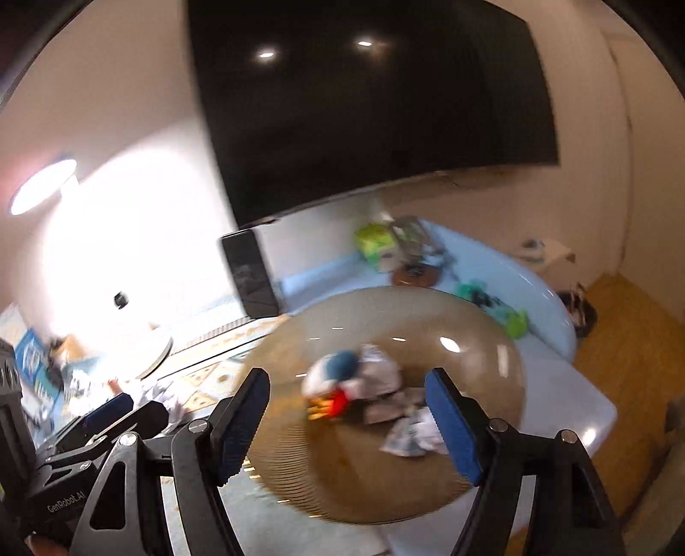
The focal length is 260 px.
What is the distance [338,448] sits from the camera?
0.753 ft

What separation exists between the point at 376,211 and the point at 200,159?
371 mm

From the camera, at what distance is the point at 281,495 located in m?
0.14

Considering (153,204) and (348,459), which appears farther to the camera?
(153,204)

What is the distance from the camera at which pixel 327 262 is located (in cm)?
58.1

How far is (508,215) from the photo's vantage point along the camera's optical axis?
2.199ft

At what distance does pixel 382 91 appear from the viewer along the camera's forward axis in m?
0.34

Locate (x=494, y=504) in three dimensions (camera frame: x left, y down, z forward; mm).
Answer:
(-35, 47, 40)

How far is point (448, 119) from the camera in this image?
399mm

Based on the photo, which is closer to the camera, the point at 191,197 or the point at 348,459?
the point at 348,459

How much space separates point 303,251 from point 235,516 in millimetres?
495

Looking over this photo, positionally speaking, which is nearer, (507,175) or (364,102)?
(364,102)

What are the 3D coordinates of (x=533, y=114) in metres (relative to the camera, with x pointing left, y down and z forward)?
(-0.507, -0.507, 0.432)

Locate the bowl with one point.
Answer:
(479, 385)

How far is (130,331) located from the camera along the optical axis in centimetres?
41.7

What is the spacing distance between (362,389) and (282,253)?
1.279 feet

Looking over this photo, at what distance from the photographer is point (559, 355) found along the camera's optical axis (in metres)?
0.24

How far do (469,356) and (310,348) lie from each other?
17.6cm
